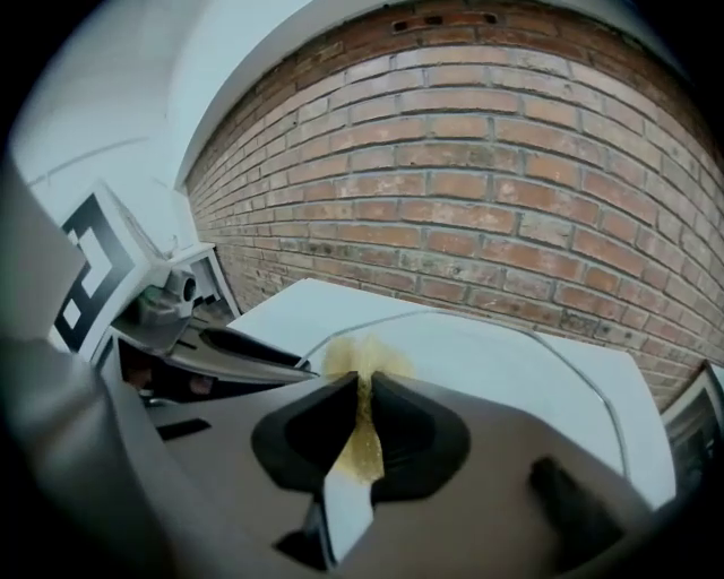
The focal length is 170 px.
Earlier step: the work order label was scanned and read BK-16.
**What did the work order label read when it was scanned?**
BK-16

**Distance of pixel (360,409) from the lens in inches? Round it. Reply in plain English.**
From the lens, pixel (360,409) is about 4 in away.

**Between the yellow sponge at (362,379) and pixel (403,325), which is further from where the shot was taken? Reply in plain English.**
Of pixel (403,325) and the yellow sponge at (362,379), the camera is farther from pixel (403,325).

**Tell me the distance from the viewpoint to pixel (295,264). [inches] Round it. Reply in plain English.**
Looking through the camera, pixel (295,264) is about 26 in away.

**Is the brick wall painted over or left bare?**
Left bare

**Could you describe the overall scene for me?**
A wide fisheye view looks past a gripper with dark fingertips toward a white tabletop, with a yellowish object at the fingertips. A brick wall stands behind the table, and on the left there are white surfaces with black-and-white square patterns near a dark container.

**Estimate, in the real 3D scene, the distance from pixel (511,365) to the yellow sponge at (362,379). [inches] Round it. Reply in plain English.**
The vector from pixel (511,365) to the yellow sponge at (362,379) has a length of 9 in.

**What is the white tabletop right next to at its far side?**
A brick wall

